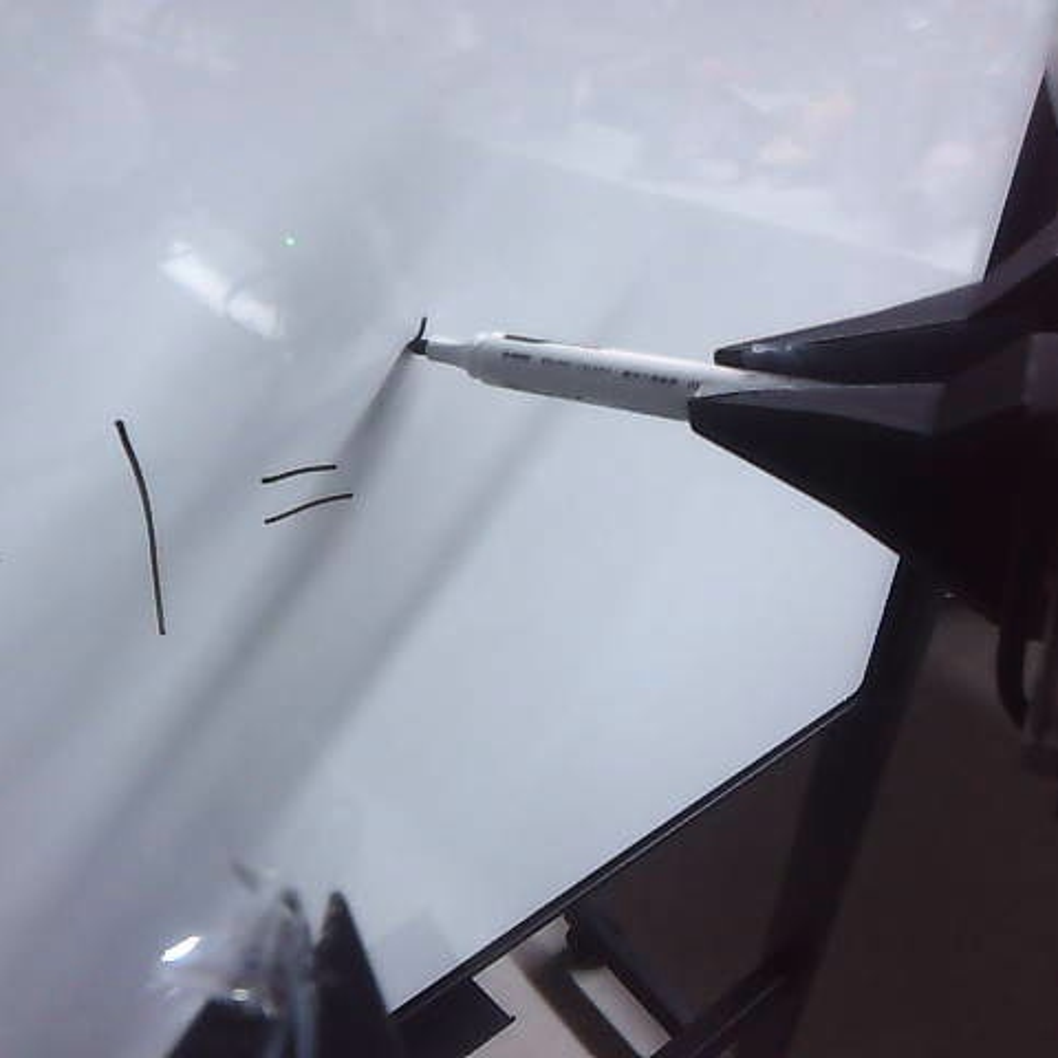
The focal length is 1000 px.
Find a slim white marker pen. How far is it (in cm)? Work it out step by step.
Position in the image: (646, 384)
Edge pixels: (609, 405), (618, 349)
Apparent size = √((618 - 609)² + (405 - 349)²) = 57 px
Actual size ≈ 1.5 cm
Depth = focal length × actual size / apparent size = 1000 × 1.5 / 57 = 26.3 cm
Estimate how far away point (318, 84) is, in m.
0.247
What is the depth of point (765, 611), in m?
0.516
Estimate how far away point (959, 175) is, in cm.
42.5
